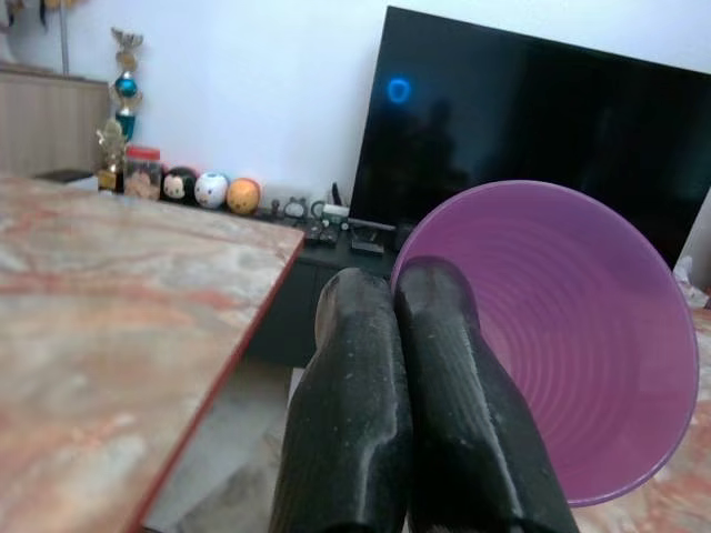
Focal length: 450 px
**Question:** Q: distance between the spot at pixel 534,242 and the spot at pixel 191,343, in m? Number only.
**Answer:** 0.380

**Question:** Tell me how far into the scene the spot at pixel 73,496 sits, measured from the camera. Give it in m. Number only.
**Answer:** 0.264

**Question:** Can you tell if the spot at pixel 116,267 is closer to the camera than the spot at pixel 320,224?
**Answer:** yes

